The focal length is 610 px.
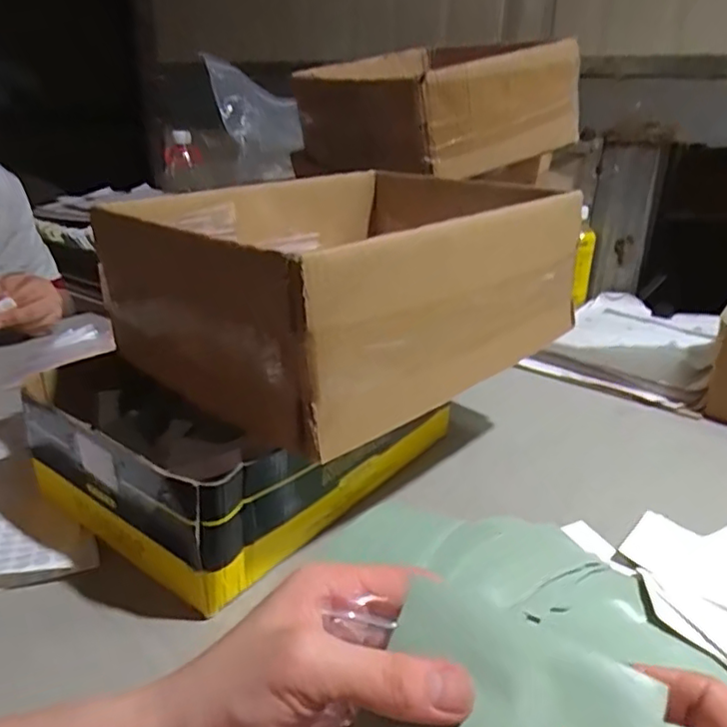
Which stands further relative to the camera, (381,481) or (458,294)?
(381,481)

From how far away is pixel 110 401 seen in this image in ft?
1.674

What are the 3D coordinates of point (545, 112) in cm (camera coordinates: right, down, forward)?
(22.3, -30.7, 74.0)

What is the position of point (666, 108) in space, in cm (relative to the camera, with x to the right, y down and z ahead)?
(44.2, -37.2, 88.3)

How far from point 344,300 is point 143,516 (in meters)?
0.215

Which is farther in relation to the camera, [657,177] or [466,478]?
[657,177]

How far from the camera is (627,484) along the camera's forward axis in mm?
534

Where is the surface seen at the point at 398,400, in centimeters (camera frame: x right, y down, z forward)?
(2.3, 2.4, 38.5)

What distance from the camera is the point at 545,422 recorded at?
0.628 metres

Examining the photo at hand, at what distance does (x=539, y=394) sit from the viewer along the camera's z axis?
67.6cm

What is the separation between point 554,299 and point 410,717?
0.359m

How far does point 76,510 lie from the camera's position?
440 millimetres

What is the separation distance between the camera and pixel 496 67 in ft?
2.262

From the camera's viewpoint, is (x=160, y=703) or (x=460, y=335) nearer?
(x=160, y=703)

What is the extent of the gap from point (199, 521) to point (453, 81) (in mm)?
555

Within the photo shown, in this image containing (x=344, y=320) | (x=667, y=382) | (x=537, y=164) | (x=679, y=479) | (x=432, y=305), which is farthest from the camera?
(x=537, y=164)

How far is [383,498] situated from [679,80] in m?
0.754

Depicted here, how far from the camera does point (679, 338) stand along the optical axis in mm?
845

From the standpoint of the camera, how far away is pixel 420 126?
67.6cm

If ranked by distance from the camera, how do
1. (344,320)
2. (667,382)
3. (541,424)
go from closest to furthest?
(344,320), (541,424), (667,382)

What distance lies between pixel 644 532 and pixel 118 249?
452mm

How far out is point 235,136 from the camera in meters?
1.037

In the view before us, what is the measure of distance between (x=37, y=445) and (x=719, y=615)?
0.521 m
